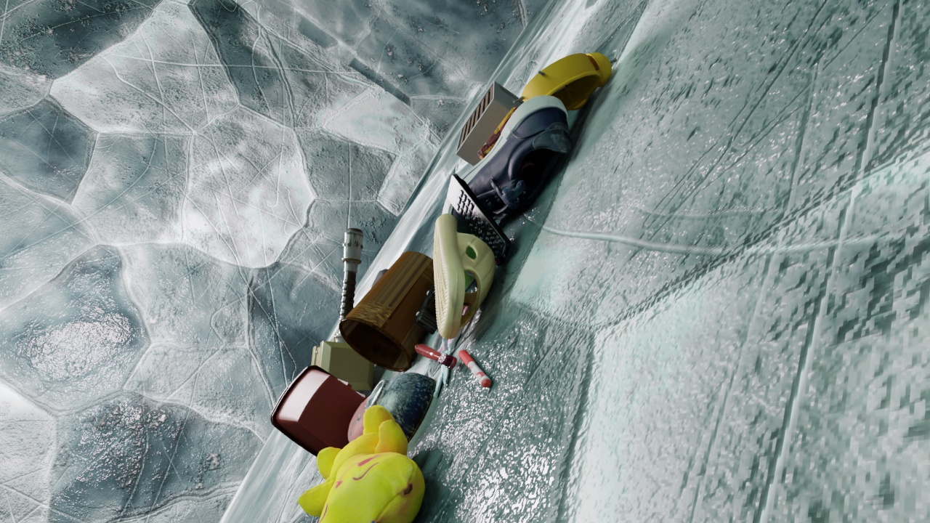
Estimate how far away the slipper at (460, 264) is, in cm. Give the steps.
Edges: (446, 213), (453, 339)
Real size parallel to the image plane ≈ 17.1 cm
Size in the image = √((453 − 446)² + (339 − 213)²) = 126 px
Focal length ≈ 670 px
Depth = focal length × real size ÷ size in the image = 670 × 17.1 ÷ 126 = 90.9 cm
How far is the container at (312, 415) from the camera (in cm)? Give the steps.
Edges: (279, 398), (349, 442)
Real size parallel to the image plane ≈ 13.3 cm
Size in the image = √((349 − 279)² + (442 − 398)²) = 83 px
Depth = focal length × real size ÷ size in the image = 670 × 13.3 ÷ 83 = 107.4 cm
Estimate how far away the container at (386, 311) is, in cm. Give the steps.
Edges: (432, 258), (352, 348)
Real size parallel to the image plane ≈ 20.0 cm
Size in the image = √((432 − 352)² + (348 − 258)²) = 120 px
Depth = focal length × real size ÷ size in the image = 670 × 20.0 ÷ 120 = 111.7 cm
